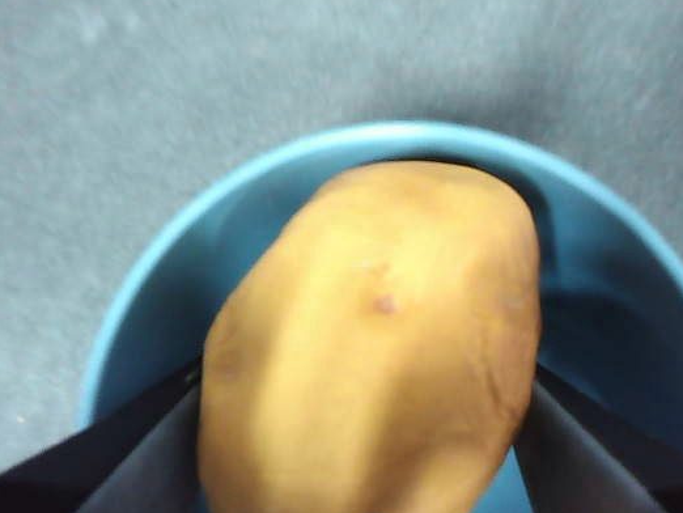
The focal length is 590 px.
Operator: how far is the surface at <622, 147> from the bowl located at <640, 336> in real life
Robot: 2.5 in.
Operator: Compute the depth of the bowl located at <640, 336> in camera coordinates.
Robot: 4.9 in.
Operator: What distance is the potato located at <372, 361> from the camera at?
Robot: 3.4 in.
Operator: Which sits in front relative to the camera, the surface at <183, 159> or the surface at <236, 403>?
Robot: The surface at <236, 403>.
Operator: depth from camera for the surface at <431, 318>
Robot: 3.5 in.
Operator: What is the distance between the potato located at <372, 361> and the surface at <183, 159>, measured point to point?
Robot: 4.5 in.
